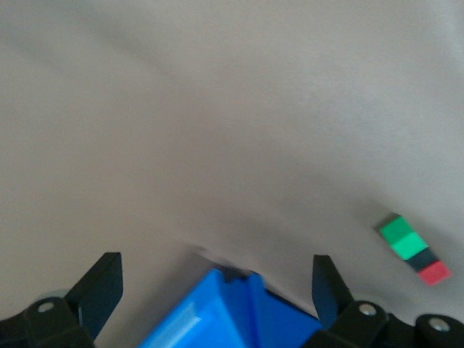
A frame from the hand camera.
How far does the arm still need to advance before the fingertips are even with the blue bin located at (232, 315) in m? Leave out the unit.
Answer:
0.193
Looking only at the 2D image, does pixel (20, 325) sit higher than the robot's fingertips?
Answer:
no
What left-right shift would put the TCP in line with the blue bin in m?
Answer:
right: 0.004
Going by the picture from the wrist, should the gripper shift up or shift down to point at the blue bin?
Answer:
down
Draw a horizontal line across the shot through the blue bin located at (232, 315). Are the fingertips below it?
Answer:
no
